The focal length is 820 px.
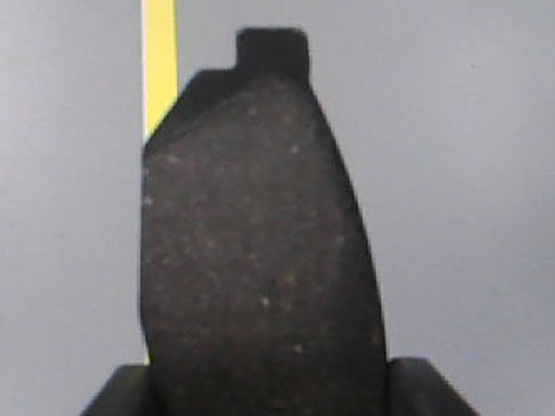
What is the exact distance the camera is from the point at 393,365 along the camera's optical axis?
0.381ft

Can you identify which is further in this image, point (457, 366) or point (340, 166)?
point (457, 366)

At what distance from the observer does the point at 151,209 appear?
117mm

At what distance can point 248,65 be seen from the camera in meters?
0.12

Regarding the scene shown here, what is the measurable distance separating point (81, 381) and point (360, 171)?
48.3 cm

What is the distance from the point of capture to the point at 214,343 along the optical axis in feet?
0.38

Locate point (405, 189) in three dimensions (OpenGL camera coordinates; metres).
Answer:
(0.204, 0.029, -1.313)

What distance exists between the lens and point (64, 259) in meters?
1.17

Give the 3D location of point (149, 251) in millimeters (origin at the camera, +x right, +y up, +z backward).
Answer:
(-18, -6, -116)

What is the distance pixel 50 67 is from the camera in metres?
1.34

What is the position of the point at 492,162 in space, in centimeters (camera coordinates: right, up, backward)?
(35.3, 7.4, -136.1)

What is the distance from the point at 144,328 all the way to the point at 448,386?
0.138 feet

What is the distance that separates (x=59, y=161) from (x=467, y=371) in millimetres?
678

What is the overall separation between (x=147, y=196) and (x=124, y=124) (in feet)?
3.98

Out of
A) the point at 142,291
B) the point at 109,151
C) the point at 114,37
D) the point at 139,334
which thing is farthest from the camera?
the point at 114,37

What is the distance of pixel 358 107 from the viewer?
1.39m

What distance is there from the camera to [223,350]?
0.381ft

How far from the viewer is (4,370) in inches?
42.36

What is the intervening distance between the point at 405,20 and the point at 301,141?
56.79 inches

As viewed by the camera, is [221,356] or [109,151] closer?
[221,356]

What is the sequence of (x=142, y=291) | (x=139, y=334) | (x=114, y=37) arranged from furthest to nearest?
(x=114, y=37)
(x=139, y=334)
(x=142, y=291)

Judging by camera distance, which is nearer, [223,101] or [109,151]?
[223,101]

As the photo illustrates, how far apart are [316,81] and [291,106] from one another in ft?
3.04
